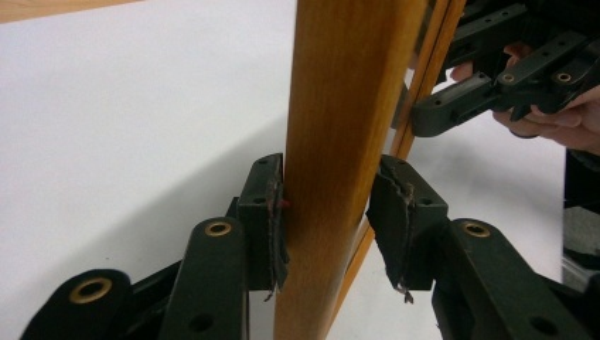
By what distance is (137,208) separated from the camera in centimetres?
18.7

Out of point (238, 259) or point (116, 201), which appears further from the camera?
point (116, 201)

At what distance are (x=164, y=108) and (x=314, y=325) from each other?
209mm

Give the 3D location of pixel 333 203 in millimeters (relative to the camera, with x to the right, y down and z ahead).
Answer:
(9, 9, 79)

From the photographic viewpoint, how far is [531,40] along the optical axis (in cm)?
17.8

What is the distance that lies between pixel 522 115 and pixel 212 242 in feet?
0.60

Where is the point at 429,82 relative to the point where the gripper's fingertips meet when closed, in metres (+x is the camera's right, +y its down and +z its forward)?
(0.056, -0.051, 0.042)

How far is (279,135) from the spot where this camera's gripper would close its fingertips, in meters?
0.16

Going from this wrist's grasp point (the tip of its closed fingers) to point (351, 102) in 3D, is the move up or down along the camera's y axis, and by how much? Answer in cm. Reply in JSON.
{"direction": "up", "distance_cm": 2.0}

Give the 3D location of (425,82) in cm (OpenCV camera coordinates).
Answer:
(6.3, -4.3, 15.2)

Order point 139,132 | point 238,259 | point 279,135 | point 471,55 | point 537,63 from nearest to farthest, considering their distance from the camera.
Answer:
point 238,259 < point 537,63 < point 471,55 < point 139,132 < point 279,135

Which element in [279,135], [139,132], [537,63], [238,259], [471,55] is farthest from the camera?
[279,135]

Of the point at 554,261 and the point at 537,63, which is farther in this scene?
the point at 554,261

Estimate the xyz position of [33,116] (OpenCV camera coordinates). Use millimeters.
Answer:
(-187, -37, 214)

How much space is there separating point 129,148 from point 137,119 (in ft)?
0.10

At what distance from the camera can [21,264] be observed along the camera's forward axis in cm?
15.2

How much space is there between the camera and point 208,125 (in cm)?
25.0

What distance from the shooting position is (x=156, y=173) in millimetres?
207

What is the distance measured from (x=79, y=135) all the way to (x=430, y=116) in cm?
22.7

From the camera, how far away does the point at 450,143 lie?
31.9cm

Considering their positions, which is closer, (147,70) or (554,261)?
(554,261)

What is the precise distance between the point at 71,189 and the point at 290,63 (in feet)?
0.81

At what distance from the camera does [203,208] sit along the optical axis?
0.20 metres

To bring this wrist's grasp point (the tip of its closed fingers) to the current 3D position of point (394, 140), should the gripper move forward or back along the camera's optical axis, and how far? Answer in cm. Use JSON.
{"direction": "forward", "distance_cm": 4.6}

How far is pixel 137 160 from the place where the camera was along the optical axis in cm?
21.0

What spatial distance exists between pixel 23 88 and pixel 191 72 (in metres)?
0.13

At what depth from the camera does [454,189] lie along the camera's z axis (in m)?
0.27
